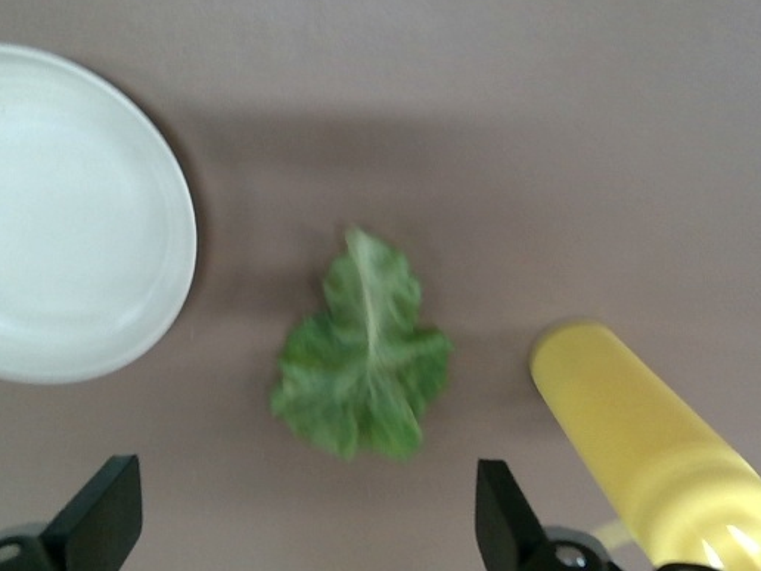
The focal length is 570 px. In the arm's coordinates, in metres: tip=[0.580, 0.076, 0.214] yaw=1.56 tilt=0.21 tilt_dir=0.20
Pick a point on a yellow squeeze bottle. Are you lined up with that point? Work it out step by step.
Yellow squeeze bottle: at (687, 496)
Where the gripper would land: (316, 253)
Gap right in the picture ≈ 0.160 m
Gap up in the picture ≈ -0.065 m
Picture right, in the arm's axes = (cos(yaw), sin(yaw)) = (cos(1.56), sin(1.56)) = (0.011, 1.000)
Picture up, in the arm's axes = (-sin(yaw), cos(yaw)) = (-1.000, 0.011)
Move = gap right × picture right + gap up × picture up = 0.160 × (0.011, 1.000) + (-0.065) × (-1.000, 0.011) = (0.067, 0.159) m
Goal = tip + move = (0.580, 0.076) + (0.067, 0.159) = (0.647, 0.235) m
Length of the move = √(0.067² + 0.159²) = 0.173 m
Lined up (within 0.02 m)? 0.173 ≥ 0.02, so no
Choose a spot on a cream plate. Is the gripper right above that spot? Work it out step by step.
Cream plate: at (39, 233)
Where the gripper would land: (316, 253)
Gap right in the picture ≈ -0.171 m
Gap up in the picture ≈ 0.018 m
Picture right, in the arm's axes = (cos(yaw), sin(yaw)) = (cos(1.56), sin(1.56)) = (0.011, 1.000)
Picture up, in the arm's axes = (-sin(yaw), cos(yaw)) = (-1.000, 0.011)
Move = gap right × picture right + gap up × picture up = -0.171 × (0.011, 1.000) + 0.018 × (-1.000, 0.011) = (-0.020, -0.171) m
Goal = tip + move = (0.580, 0.076) + (-0.020, -0.171) = (0.560, -0.095) m
Length of the move = √((-0.020)² + (-0.171)²) = 0.172 m
Lined up (within 0.02 m)? 0.172 ≥ 0.02, so no
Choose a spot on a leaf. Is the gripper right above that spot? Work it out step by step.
Leaf: at (363, 371)
Where the gripper would land: (316, 253)
Gap right in the picture ≈ 0.029 m
Gap up in the picture ≈ -0.078 m
Picture right, in the arm's axes = (cos(yaw), sin(yaw)) = (cos(1.56), sin(1.56)) = (0.011, 1.000)
Picture up, in the arm's axes = (-sin(yaw), cos(yaw)) = (-1.000, 0.011)
Move = gap right × picture right + gap up × picture up = 0.029 × (0.011, 1.000) + (-0.078) × (-1.000, 0.011) = (0.078, 0.028) m
Goal = tip + move = (0.580, 0.076) + (0.078, 0.028) = (0.658, 0.104) m
Length of the move = √(0.078² + 0.028²) = 0.083 m
Lined up (within 0.02 m)? 0.083 ≥ 0.02, so no
